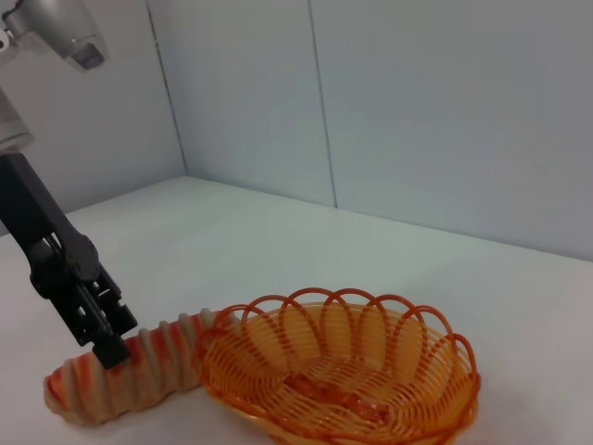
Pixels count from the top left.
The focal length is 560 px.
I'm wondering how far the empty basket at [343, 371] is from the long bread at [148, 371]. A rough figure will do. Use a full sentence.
The direct distance between the long bread at [148, 371] and the empty basket at [343, 371] works out to 14 centimeters.

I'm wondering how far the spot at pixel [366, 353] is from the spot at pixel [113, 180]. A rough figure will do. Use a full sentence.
The direct distance between the spot at pixel [113, 180] and the spot at pixel [366, 353] works out to 73 centimeters.

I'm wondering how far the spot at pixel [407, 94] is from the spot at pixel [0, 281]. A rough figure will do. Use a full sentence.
The direct distance between the spot at pixel [0, 281] and the spot at pixel [407, 94] works out to 53 centimeters.

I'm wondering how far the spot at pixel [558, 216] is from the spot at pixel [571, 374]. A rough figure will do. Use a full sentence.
The direct distance between the spot at pixel [571, 374] and the spot at pixel [558, 216] works out to 18 centimeters.

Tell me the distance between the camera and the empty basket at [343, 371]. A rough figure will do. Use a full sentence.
The estimated depth of the empty basket at [343, 371] from the camera is 39 centimeters.

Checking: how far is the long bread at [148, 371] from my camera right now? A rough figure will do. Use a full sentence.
The long bread at [148, 371] is at a depth of 40 centimeters.

